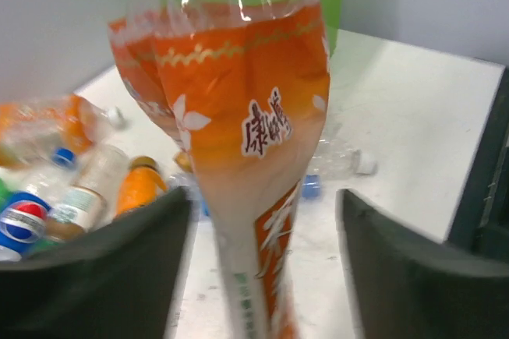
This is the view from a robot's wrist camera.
Would moving the gripper 20 cm in its pointing direction leave it still before the bottle at (78, 212)? Yes or no? No
For the blue label at (15, 230), what's the left/right correction for the gripper in centimetres? Use a full sentence. The left-right offset of the blue label at (15, 230) with respect to the end effector is 31.5 cm to the left.
Would the hand remain short of the blue label at (15, 230) following a 20 cm forward move along its axis? Yes or no? No
